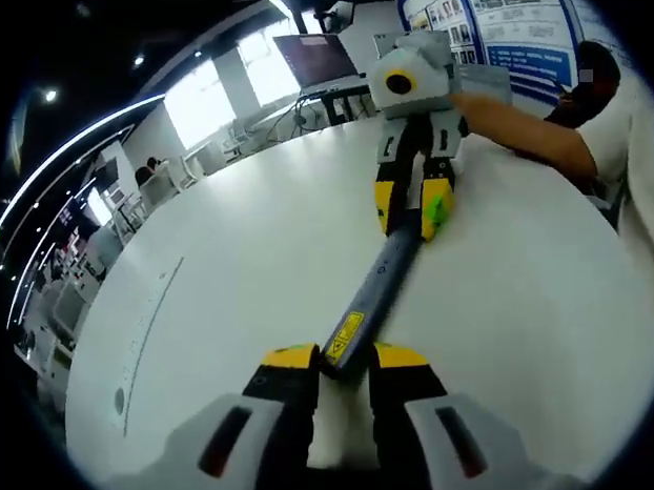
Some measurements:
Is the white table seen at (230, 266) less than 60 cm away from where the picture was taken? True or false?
true
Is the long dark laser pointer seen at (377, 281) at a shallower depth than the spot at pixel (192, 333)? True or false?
true
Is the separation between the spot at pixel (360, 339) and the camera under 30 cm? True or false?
true
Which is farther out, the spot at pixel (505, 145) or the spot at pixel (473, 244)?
the spot at pixel (505, 145)
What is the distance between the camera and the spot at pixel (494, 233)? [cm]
14.7 cm
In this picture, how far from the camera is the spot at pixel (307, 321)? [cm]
15.2 cm
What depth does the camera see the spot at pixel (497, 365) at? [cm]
8.3 cm
